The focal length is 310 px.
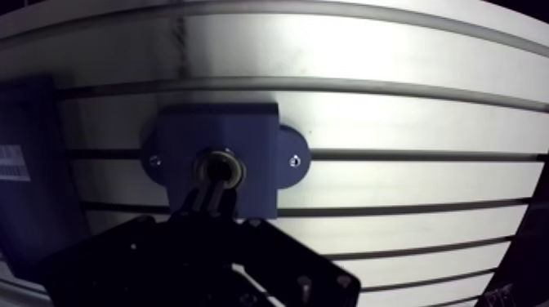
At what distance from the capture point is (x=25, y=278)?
9.76 inches

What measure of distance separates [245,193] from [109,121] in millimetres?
113

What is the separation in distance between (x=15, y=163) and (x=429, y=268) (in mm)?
408

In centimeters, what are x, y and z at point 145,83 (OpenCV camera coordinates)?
(-8.6, -5.4, 19.8)

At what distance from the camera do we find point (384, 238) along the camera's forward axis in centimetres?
25.5

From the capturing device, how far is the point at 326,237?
0.829ft

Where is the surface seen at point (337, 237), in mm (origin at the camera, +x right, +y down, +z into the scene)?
(56, 63, 253)

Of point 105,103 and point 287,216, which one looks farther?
point 287,216

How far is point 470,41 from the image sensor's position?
0.585ft

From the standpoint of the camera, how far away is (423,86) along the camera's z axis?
0.20 metres

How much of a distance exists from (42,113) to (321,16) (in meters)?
0.20

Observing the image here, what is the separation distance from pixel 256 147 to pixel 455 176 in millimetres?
169

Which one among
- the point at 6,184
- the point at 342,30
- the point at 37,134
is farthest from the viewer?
the point at 6,184

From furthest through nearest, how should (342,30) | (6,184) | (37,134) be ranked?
(6,184) > (37,134) > (342,30)

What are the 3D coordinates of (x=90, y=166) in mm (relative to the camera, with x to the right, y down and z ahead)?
(-145, 3, 221)

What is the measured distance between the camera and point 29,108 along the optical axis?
7.46 inches

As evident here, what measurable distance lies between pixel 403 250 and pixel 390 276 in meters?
0.03

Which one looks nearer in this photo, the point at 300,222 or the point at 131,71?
the point at 131,71

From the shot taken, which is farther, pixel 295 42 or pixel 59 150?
pixel 59 150

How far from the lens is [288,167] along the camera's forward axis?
205 mm

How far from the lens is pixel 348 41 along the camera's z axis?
182mm

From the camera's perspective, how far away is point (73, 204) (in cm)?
22.4

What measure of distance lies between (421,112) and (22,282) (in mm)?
495
